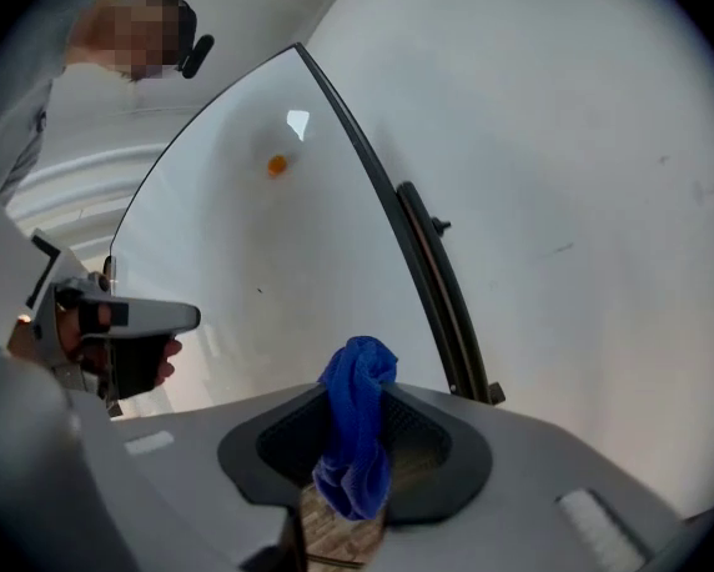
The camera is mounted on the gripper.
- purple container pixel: Not in frame
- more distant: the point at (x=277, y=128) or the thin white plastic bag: No thin white plastic bag in view
